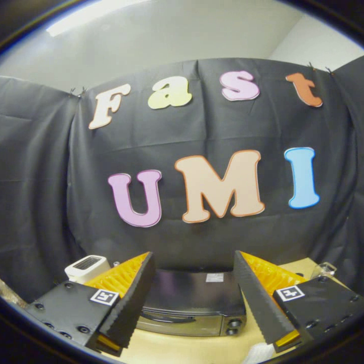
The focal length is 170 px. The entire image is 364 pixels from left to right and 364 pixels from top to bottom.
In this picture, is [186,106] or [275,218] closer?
[275,218]

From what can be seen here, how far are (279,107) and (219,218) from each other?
66.2cm

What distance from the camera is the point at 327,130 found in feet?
1.83

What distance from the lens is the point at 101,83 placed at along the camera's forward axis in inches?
33.02

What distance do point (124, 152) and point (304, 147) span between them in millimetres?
857

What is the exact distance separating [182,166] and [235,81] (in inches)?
22.61

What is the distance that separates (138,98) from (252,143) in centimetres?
64.2

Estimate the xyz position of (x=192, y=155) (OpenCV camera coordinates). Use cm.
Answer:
(4.4, -12.5, 68.5)

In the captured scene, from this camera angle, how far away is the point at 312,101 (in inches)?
22.35

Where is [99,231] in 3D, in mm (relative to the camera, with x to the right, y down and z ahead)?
(-463, 309, 804)

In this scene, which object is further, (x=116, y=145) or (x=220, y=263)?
(x=116, y=145)

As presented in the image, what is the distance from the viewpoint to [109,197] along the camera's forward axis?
2.589ft

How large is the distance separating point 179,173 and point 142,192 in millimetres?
199

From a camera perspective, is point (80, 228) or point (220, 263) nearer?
point (220, 263)

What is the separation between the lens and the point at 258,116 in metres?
0.63

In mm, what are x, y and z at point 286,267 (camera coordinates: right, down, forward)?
(500, 477, 581)

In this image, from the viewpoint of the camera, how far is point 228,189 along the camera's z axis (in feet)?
2.14

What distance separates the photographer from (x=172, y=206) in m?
0.71

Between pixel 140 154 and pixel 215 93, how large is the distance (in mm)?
496

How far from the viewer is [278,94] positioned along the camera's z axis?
0.61m

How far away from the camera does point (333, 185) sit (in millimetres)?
555
